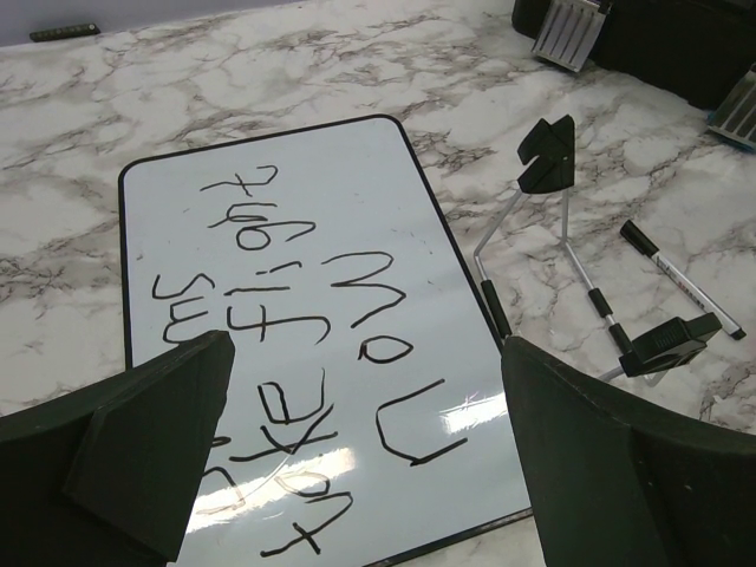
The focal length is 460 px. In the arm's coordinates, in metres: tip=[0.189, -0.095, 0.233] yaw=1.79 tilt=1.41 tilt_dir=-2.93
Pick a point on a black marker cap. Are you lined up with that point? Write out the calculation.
Black marker cap: pixel (631, 233)
Where the gripper would land, going straight down: (365, 467)
Offset right in the image ≈ 0.253 m
Offset up in the image ≈ 0.213 m
Image right, in the arm's axes = (cos(yaw), sin(yaw)) = (cos(1.79), sin(1.79)) = (-0.217, 0.976)
Image up, in the arm's axes = (-sin(yaw), cos(yaw)) = (-0.976, -0.217)
Move = offset right × image right + offset up × image up = 0.253 × (-0.217, 0.976) + 0.213 × (-0.976, -0.217) = (-0.263, 0.201) m
New position = tip + move = (0.189, -0.095) + (-0.263, 0.201) = (-0.074, 0.106) m
Length of the move = √((-0.263)² + 0.201²) = 0.331 m
Lined up (within 0.02 m)? 0.331 ≥ 0.02, so no
